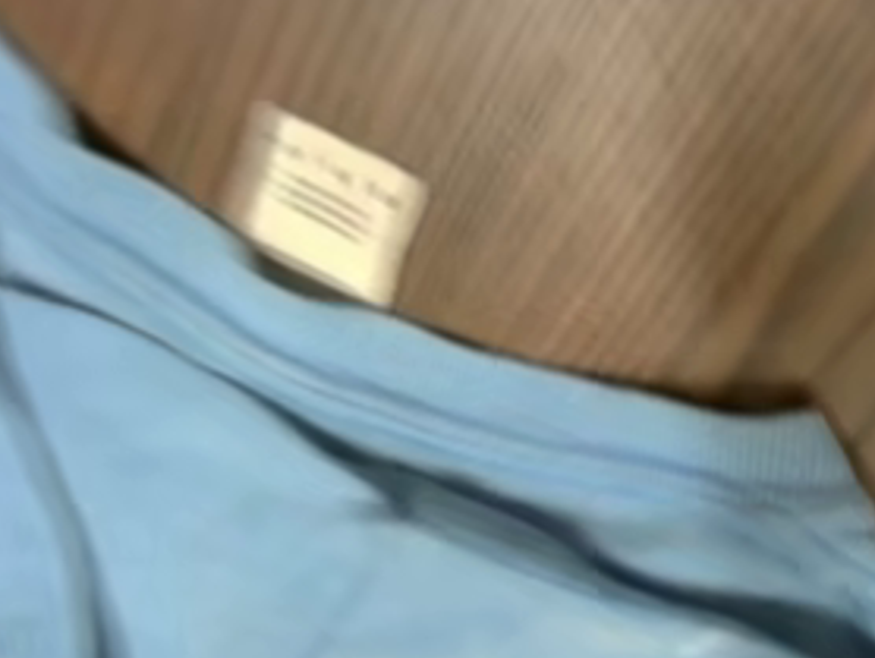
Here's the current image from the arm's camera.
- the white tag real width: 2.9 cm
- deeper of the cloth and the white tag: the cloth
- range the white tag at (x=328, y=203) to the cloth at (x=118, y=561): 9.3 cm
